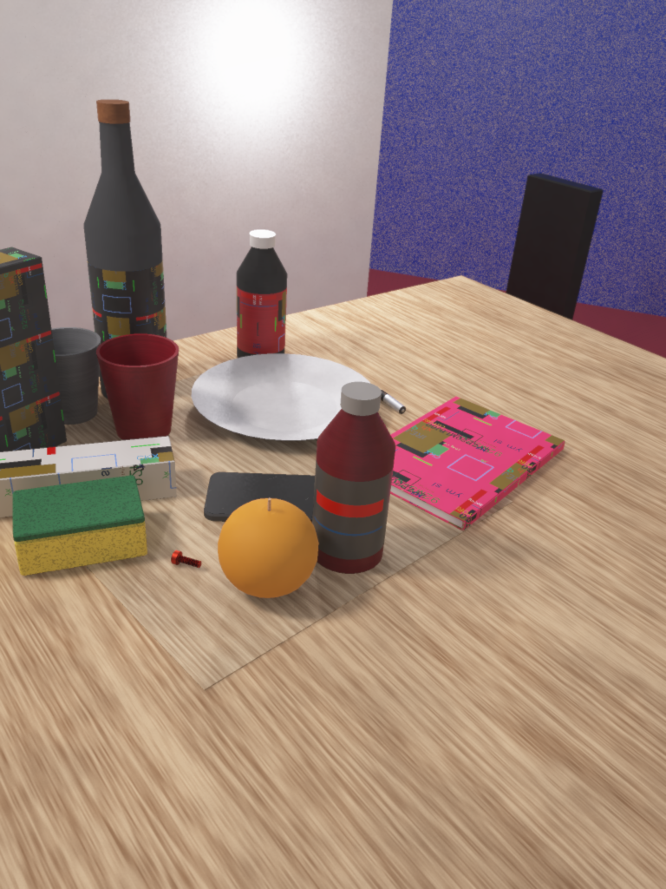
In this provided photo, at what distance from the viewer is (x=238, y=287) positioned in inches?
35.76

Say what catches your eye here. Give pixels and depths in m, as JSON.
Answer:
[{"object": "book", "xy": [466, 460], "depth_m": 0.764}, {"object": "cup", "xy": [140, 385], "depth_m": 0.730}]

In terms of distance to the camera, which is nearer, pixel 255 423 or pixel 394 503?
pixel 394 503

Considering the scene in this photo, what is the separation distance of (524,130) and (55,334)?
126.59 inches

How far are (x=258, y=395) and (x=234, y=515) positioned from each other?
0.312m

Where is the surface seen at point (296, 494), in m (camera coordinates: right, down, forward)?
(-0.034, 0.046, 0.700)

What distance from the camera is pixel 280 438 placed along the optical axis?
76.1 centimetres

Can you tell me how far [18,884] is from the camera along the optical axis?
39.9cm

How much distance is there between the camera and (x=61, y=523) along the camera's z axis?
1.942ft

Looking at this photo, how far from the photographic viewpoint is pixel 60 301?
113.5 centimetres

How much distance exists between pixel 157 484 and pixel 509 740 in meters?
0.366

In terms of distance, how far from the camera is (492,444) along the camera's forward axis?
31.25 inches

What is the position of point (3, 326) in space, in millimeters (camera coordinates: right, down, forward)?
(-285, -101, 661)

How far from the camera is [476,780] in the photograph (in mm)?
468

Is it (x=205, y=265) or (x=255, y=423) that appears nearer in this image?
(x=255, y=423)

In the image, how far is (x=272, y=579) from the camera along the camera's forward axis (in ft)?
1.825

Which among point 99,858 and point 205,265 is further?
point 205,265

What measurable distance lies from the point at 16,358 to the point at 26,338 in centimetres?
2.0
